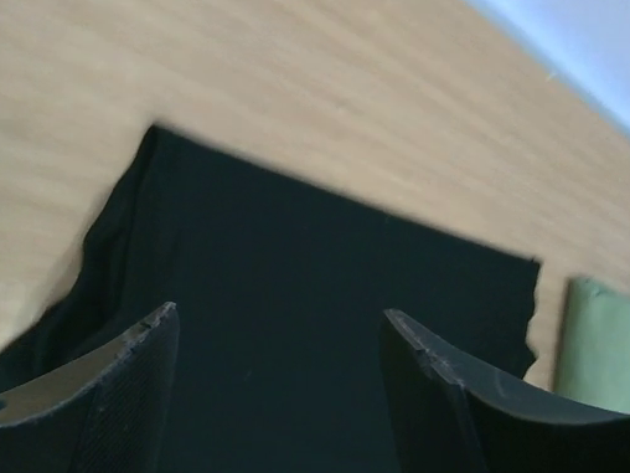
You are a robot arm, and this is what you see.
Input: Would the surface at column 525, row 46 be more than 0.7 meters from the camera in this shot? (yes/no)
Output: No
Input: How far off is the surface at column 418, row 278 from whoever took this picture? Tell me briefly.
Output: 0.447 meters, roughly.
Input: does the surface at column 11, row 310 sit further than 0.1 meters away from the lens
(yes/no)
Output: Yes
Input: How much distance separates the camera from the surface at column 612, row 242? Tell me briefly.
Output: It's about 0.669 meters away.
